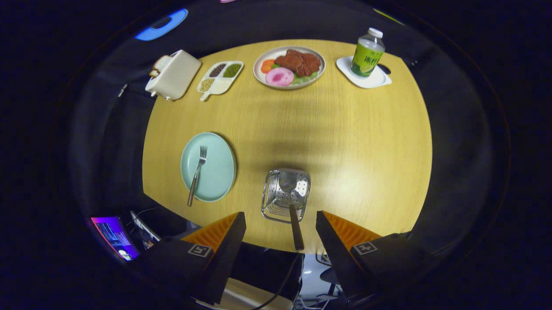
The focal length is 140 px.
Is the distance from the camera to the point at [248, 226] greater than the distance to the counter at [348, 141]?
yes
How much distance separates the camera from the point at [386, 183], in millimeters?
approx. 257 mm
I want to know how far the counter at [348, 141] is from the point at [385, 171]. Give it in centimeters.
approx. 12.1 cm
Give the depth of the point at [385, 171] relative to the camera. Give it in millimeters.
approx. 261 mm
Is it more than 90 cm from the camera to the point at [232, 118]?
no
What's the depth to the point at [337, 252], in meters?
approx. 0.074 m
